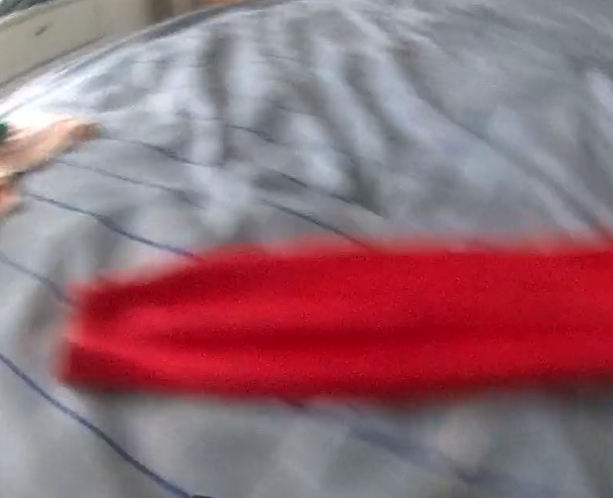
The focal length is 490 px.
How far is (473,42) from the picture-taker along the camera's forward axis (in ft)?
2.38

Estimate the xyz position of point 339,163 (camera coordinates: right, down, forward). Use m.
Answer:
(0.021, -0.059, 0.336)

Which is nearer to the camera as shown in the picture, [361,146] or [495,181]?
[495,181]

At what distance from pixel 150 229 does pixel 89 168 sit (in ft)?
0.40

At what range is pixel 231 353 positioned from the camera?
7.96 inches

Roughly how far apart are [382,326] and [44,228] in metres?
0.23

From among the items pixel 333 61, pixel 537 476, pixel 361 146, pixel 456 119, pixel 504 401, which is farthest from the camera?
pixel 333 61

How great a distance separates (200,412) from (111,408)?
3.9cm

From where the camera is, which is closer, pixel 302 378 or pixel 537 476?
pixel 537 476

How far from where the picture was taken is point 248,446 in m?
0.17

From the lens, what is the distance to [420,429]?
0.17m

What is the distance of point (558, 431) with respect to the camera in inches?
6.30

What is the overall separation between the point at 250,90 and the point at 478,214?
10.56 inches

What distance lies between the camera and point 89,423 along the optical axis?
17.4cm

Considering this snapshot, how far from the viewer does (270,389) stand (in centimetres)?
18.6

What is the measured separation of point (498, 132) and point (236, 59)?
31.7cm

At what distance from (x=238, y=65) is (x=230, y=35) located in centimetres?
15.3

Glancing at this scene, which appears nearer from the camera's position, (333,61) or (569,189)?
(569,189)

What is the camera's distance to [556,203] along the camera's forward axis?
29.6 cm

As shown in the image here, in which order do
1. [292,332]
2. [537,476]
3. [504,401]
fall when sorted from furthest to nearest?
[292,332]
[504,401]
[537,476]

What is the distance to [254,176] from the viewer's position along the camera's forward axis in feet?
1.06

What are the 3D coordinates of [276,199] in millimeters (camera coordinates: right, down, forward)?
(-19, -30, 293)

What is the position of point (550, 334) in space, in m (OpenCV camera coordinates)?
(0.107, 0.036, 0.194)
